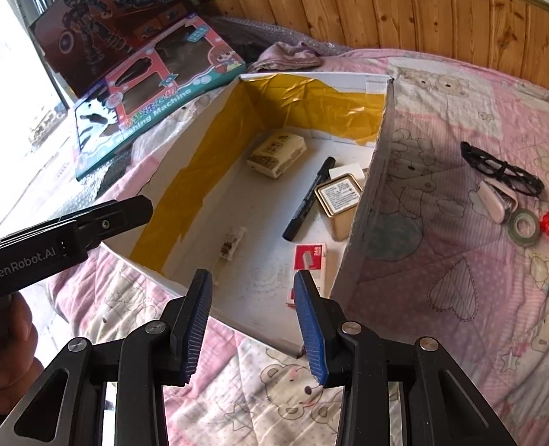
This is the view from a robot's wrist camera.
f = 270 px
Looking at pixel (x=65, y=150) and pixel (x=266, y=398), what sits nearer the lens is pixel (x=266, y=398).
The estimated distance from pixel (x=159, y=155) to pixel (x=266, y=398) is 44.4 centimetres.
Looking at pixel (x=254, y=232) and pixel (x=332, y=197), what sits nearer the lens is pixel (x=332, y=197).
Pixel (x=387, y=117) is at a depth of 24.0 centimetres.
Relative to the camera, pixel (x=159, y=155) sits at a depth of 46.6 centimetres.
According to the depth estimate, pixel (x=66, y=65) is 49.1 centimetres from the camera.
